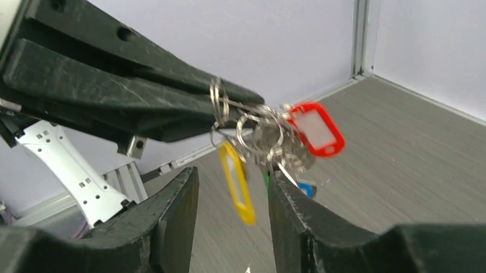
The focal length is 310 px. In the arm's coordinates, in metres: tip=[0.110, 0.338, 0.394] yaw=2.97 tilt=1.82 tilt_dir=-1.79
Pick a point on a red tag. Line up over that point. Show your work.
Red tag: pixel (321, 136)
Where the gripper would land: below the image
Gap right in the image ≈ 0.049 m
Gap up in the image ≈ 0.029 m
Image right, in the arm's axes = (cos(yaw), sin(yaw)) = (cos(2.97), sin(2.97)) = (-0.985, 0.171)
Image up, in the arm's axes = (-sin(yaw), cos(yaw)) = (-0.171, -0.985)
Move = gap right · image right + gap up · image up = 0.049 · (-0.985, 0.171) + 0.029 · (-0.171, -0.985) = (-0.053, -0.020) m
Goal = tip + move = (0.110, 0.338) + (-0.053, -0.020) = (0.057, 0.318) m
Length of the move = √((-0.053)² + (-0.020)²) = 0.057 m
Lined up before the move (within 0.02 m)? 0.057 ≥ 0.02, so no
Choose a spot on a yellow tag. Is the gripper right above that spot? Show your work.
Yellow tag: pixel (234, 167)
Where the gripper would land: below the image
Gap right in the image ≈ 0.000 m
Gap up in the image ≈ 0.013 m
Image right, in the arm's axes = (cos(yaw), sin(yaw)) = (cos(2.97), sin(2.97)) = (-0.985, 0.171)
Image up, in the arm's axes = (-sin(yaw), cos(yaw)) = (-0.171, -0.985)
Move = gap right · image right + gap up · image up = 0.000 · (-0.985, 0.171) + 0.013 · (-0.171, -0.985) = (-0.002, -0.013) m
Goal = tip + move = (0.110, 0.338) + (-0.002, -0.013) = (0.108, 0.325) m
Length of the move = √((-0.002)² + (-0.013)²) = 0.013 m
Lined up (within 0.02 m)? 0.013 < 0.02, so yes
